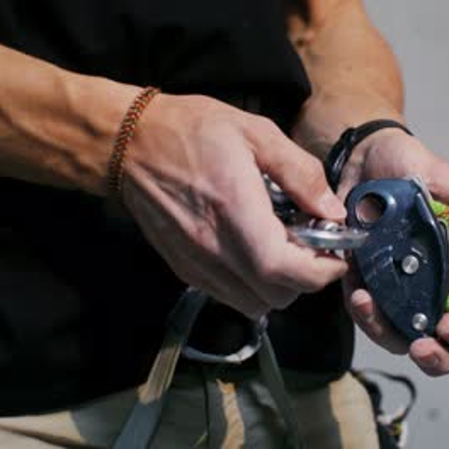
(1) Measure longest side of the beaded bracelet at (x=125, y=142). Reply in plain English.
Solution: The longest side of the beaded bracelet at (x=125, y=142) is approximately 6 cm.
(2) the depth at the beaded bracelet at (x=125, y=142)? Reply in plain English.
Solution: The estimated depth of the beaded bracelet at (x=125, y=142) from the camera is 79 cm.
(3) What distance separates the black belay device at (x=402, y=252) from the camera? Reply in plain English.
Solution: The depth of the black belay device at (x=402, y=252) is 84 cm.
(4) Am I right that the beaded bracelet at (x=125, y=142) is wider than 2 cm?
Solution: No.
